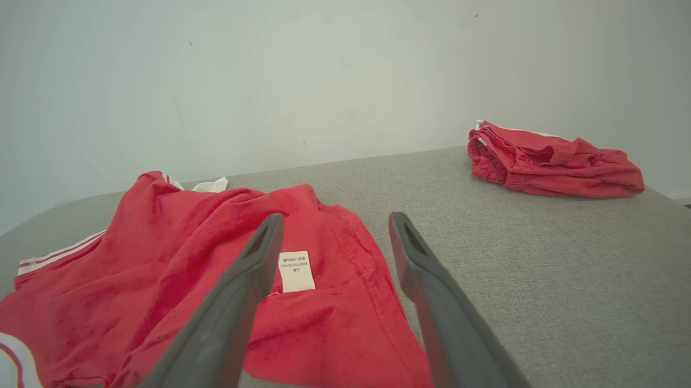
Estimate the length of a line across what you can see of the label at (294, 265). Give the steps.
Real size ≈ 3.2 cm
Opposite edges: (292, 251), (299, 291)
Apparent size = √((299 − 292)² + (291 − 251)²) = 41 px
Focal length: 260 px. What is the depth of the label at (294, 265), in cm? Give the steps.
Distance = focal length × real size / apparent size = 260 × 3.2 / 41 = 20.3 cm
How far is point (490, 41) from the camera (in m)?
0.52
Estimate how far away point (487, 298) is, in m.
0.20
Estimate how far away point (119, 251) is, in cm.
26.8
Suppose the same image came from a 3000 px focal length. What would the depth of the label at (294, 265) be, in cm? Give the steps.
Distance = focal length × real size / apparent size = 3000 × 3.2 / 41 = 234.1 cm
